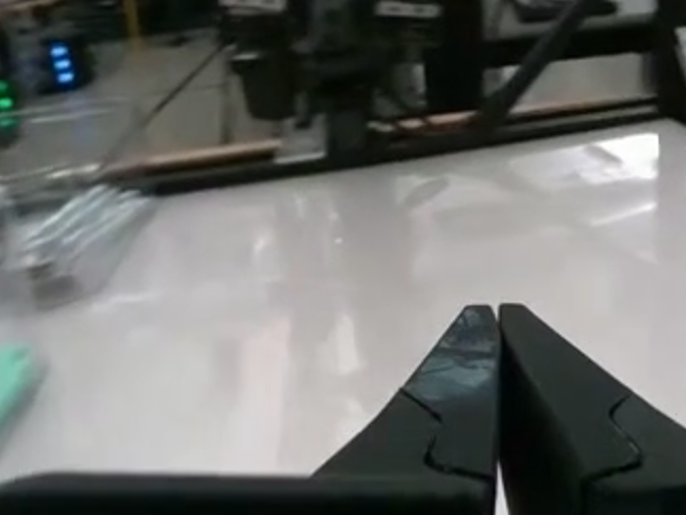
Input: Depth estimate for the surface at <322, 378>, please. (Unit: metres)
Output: 0.41 m
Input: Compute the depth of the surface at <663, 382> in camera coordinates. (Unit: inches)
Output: 14 in
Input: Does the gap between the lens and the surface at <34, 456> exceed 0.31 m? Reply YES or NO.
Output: YES
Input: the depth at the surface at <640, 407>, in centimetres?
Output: 7 cm
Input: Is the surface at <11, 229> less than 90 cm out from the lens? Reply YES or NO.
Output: YES
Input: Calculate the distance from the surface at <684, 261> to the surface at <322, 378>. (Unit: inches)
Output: 10 in
